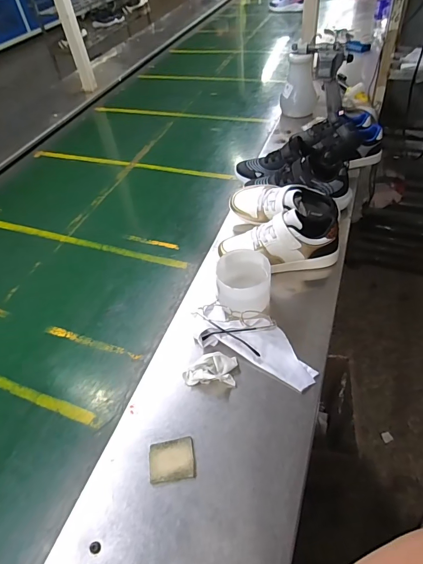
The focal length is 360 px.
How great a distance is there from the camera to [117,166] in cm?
109.9

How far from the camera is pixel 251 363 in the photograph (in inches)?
22.09

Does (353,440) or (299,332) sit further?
(353,440)

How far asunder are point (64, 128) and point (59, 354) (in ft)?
2.971

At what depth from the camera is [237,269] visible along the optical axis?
630mm

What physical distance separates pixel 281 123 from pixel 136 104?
0.760 m

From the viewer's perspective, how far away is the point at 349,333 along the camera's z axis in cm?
141.6

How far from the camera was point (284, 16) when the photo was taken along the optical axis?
6.475ft

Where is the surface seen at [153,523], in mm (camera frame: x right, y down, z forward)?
(-70, 291, 437)

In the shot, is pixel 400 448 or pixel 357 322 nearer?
pixel 400 448

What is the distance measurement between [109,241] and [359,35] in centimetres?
148.7

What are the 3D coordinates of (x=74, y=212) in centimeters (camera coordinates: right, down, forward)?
(-35.8, -18.4, 95.1)

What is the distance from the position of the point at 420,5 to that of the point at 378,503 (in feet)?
4.666

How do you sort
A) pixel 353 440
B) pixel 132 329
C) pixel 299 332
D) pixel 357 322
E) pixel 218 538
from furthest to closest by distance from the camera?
1. pixel 357 322
2. pixel 353 440
3. pixel 132 329
4. pixel 299 332
5. pixel 218 538

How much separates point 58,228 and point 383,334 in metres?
1.136

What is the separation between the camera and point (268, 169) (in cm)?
84.4

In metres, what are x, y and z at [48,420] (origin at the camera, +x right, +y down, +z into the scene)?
(-0.256, 0.217, 0.569)

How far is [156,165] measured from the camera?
1062 mm

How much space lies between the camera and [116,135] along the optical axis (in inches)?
60.75

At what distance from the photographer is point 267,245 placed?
663 mm

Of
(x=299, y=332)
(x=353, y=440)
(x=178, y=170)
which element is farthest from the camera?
(x=178, y=170)

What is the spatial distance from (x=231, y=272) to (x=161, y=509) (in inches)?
14.36

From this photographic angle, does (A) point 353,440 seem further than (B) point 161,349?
Yes
